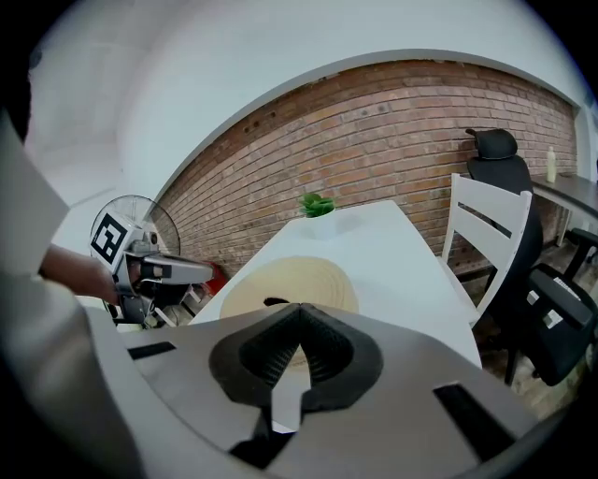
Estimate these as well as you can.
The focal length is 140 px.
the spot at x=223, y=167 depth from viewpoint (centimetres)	88.4
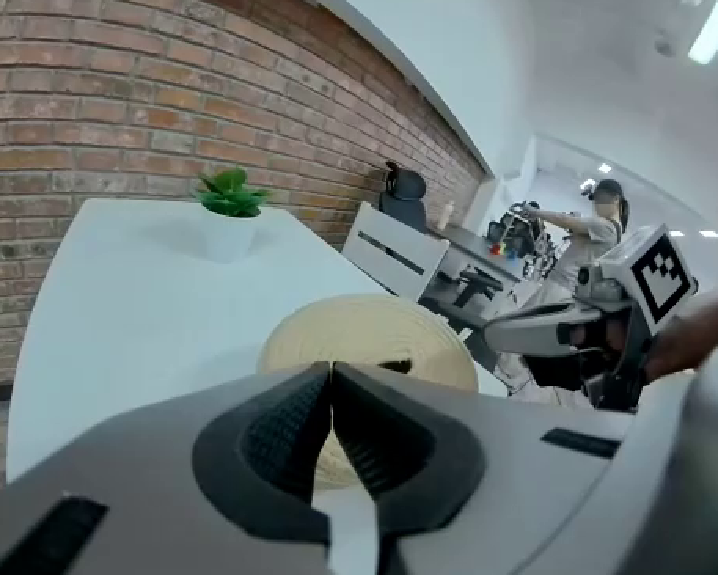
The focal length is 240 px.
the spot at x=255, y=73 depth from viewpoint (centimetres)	45.0
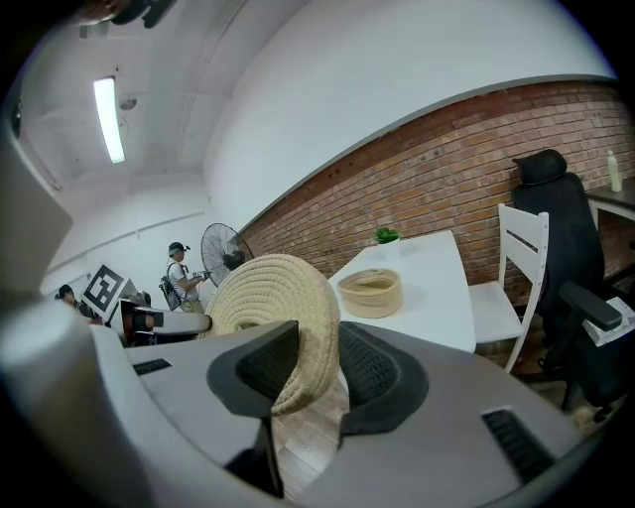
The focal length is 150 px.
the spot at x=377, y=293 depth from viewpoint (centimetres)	34.6
